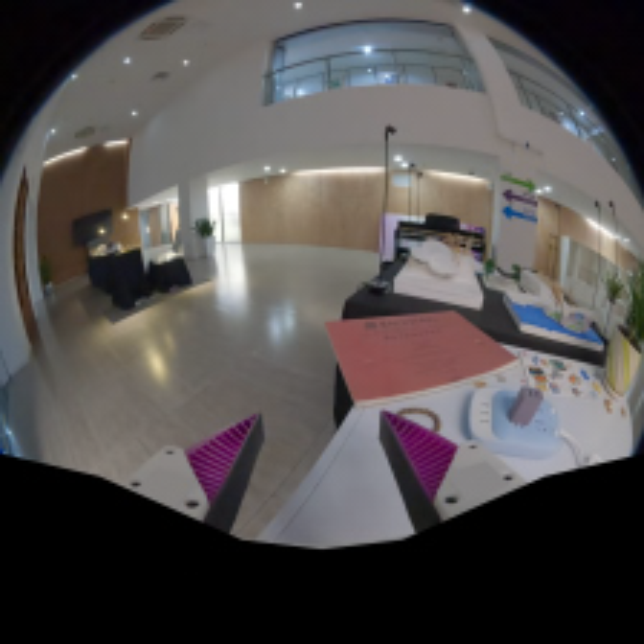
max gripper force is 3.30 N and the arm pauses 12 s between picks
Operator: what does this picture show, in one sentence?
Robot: a robot gripper's fisheye view of a cluttered white tabletop in a large modern lobby.
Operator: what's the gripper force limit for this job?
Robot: the gripper force limit is 3.30 N.
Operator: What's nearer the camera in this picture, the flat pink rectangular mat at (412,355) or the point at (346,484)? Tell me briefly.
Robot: Looks like the point at (346,484).
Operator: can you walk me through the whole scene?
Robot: it's a wide fisheye view of a bright, open lobby with a shiny floor, wood-panelled walls and a glass-railed upper level. two gripper fingers with purple ridged pads reach in at the bottom, next to a white tabletop holding a reddish flat sheet or folder, a bracelet-like ring and a pale blue power strip. further back there are dark-covered tables, some plants and a sign with coloured arrows.
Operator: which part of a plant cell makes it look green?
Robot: the chloroplasts
